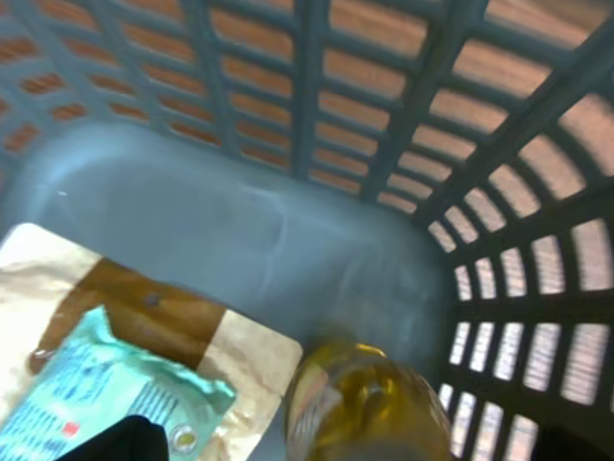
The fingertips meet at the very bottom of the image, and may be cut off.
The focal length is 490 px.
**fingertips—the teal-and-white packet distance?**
15.6 centimeters.

